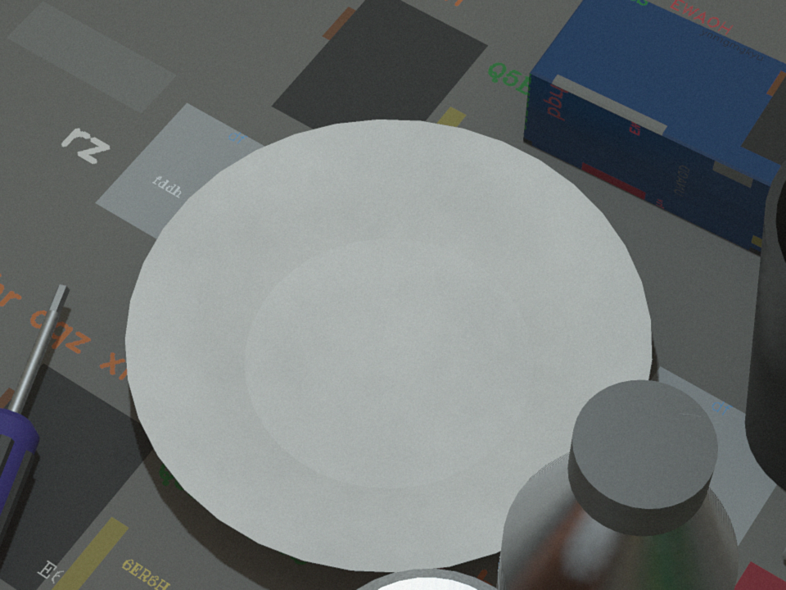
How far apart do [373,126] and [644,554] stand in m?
0.253

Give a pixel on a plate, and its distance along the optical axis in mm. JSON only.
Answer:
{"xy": [378, 339], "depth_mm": 612}

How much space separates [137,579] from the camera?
573mm

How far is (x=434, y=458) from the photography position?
59.0 cm

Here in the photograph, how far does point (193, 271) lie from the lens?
61.2 centimetres

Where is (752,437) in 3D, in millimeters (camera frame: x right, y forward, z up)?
(108, 588, -43)

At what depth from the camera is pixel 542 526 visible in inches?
16.94

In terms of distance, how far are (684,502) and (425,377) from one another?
0.214 meters

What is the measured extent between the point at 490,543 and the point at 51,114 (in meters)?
0.223

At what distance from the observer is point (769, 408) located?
1.833 ft

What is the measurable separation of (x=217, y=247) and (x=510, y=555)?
0.207 m

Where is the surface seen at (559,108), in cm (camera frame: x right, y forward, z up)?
(5.4, 63.2, 6.0)

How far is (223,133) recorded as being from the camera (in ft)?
2.164

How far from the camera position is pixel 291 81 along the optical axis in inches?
26.44

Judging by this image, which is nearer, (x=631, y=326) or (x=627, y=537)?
(x=627, y=537)

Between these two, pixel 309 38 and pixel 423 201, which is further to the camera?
pixel 309 38

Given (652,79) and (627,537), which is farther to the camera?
(652,79)

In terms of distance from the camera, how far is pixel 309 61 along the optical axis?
2.218 feet
